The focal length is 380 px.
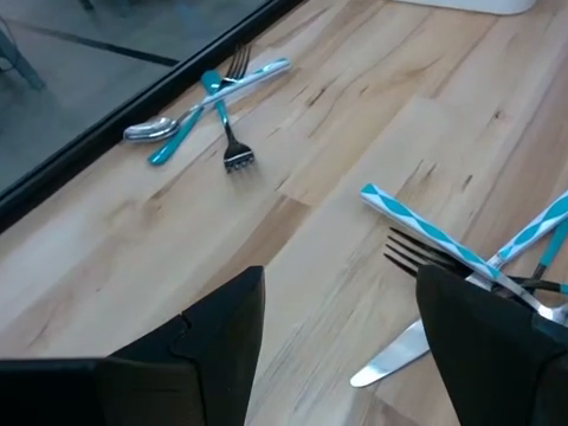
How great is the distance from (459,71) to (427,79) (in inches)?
1.18

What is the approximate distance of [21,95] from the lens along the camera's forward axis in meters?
2.639

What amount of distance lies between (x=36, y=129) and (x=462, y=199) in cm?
262.1

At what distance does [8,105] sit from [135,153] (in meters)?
2.812

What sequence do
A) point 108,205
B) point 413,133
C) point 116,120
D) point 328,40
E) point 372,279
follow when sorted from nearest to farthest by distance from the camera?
point 372,279 < point 413,133 < point 108,205 < point 116,120 < point 328,40

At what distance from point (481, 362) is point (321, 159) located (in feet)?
0.814

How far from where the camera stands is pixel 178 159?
35.4 centimetres

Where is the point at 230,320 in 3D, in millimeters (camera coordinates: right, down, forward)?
(-10, 21, 74)

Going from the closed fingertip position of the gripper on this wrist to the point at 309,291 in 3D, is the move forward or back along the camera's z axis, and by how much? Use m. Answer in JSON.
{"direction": "forward", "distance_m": 0.129}

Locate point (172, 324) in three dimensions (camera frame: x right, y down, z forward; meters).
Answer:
(-0.021, 0.021, 0.072)

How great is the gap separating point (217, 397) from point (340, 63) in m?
0.381

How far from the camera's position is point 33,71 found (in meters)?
2.705

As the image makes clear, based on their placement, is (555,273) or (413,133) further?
(413,133)

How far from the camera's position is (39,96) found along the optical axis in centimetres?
257.3

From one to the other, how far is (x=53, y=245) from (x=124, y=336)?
0.122m

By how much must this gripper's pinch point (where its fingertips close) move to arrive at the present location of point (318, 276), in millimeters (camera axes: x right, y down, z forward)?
(6, 20, 134)

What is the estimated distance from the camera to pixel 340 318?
0.221 metres

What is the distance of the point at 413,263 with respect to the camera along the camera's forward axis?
0.229m

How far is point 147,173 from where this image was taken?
35.0cm

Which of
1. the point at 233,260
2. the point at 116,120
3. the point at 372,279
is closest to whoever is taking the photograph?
the point at 372,279

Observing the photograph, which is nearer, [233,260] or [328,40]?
[233,260]

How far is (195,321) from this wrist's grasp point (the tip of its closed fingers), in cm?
4.9

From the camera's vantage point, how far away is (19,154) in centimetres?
216.5

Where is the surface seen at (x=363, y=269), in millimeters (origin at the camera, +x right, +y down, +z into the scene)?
(50, 35, 238)

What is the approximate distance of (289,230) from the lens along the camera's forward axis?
0.272 m

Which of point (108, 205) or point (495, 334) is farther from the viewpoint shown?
point (108, 205)

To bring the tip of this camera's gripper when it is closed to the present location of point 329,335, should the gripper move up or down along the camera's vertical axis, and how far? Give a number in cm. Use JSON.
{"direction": "down", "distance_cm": 5.0}
